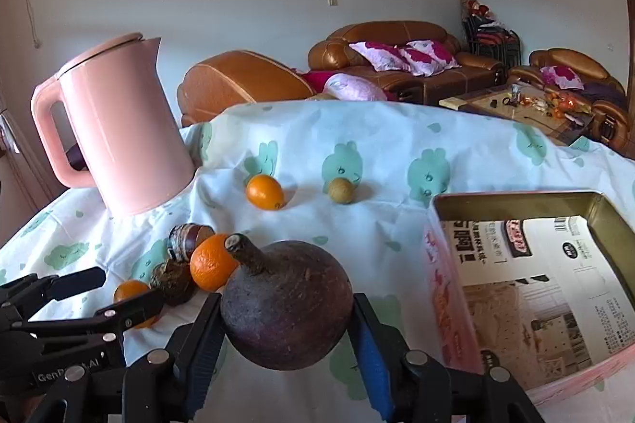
<question>How wide is the dark round fruit where the fingers would close on it?
A) 46 millimeters
B) 24 millimeters</question>
<answer>A) 46 millimeters</answer>
<question>Range to the dark round fruit?
A) 44 millimeters
B) 90 millimeters</question>
<answer>B) 90 millimeters</answer>
